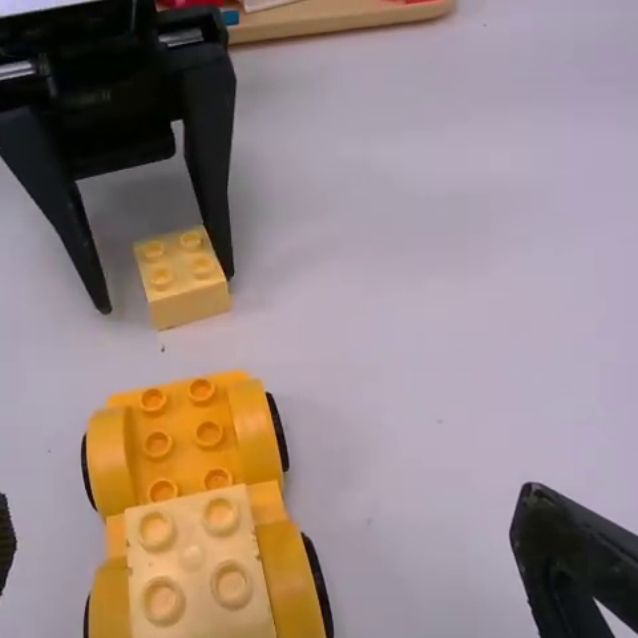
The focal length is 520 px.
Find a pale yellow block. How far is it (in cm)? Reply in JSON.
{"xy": [197, 584], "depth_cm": 12.0}
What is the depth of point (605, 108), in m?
0.301
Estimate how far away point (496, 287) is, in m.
0.221
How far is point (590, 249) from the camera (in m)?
0.232
